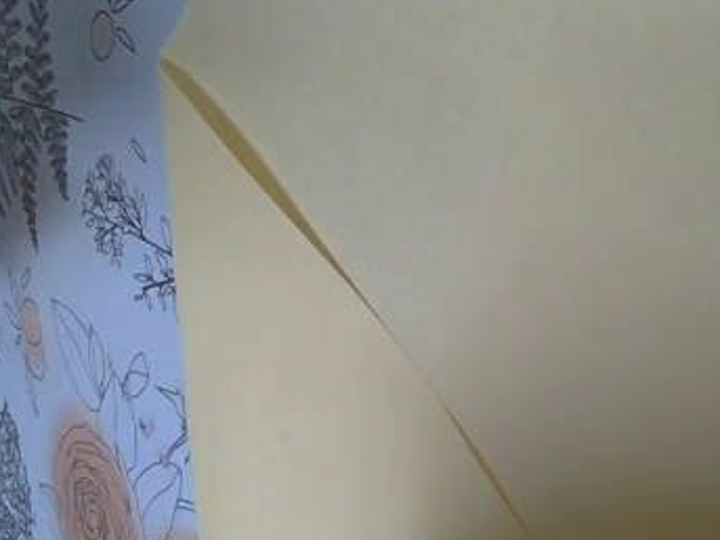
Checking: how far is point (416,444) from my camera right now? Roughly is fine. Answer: 9 centimeters
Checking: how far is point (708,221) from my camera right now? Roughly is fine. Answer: 6 centimeters
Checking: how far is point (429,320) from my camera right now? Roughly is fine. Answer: 8 centimeters
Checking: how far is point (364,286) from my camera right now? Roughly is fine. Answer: 9 centimeters
